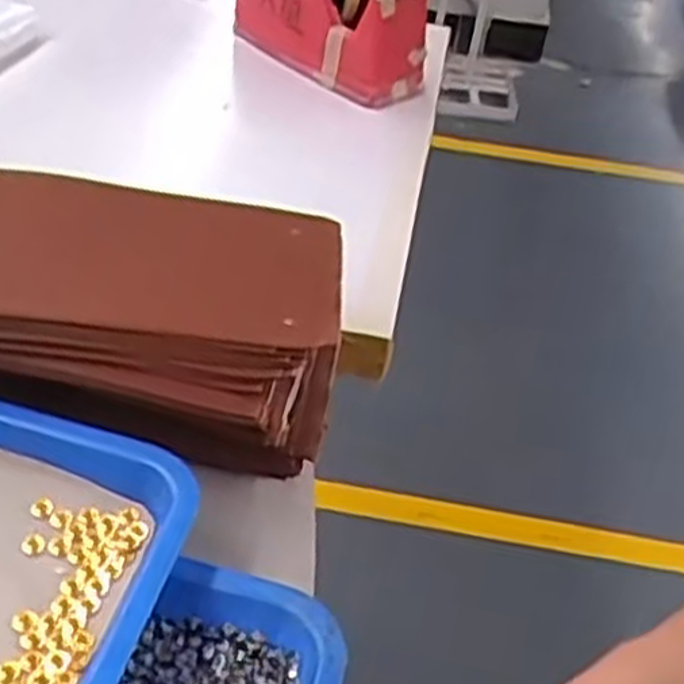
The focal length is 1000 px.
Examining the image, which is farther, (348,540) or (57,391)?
(348,540)

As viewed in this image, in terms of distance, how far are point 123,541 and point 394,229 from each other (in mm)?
663

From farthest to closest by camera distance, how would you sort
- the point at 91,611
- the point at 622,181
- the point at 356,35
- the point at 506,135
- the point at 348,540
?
the point at 506,135
the point at 622,181
the point at 348,540
the point at 356,35
the point at 91,611

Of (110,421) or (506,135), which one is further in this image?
(506,135)

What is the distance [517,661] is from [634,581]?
20.1 centimetres

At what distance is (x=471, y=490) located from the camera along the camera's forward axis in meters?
2.582

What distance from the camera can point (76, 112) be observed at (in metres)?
1.013

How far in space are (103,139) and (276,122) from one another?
0.206 m

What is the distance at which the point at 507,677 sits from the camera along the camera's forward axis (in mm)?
1435

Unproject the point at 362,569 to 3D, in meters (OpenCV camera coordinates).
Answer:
(0.029, 0.323, 1.423)

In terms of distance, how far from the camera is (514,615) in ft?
4.703

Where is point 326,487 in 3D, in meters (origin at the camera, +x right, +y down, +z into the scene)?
(-0.023, 0.209, 1.443)

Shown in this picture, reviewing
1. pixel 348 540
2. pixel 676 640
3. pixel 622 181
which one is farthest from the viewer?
pixel 622 181

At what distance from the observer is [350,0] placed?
33.46 inches

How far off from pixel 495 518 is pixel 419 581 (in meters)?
0.141

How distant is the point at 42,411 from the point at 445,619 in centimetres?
106.6

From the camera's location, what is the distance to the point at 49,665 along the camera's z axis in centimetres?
39.9

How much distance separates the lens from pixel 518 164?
2.264m

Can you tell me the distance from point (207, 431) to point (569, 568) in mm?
1050

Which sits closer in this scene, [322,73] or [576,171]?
[322,73]

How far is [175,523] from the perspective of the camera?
0.433 metres

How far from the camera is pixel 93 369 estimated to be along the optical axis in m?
0.467

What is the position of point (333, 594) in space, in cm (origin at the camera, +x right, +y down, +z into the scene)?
(-1.3, 35.6, 141.1)
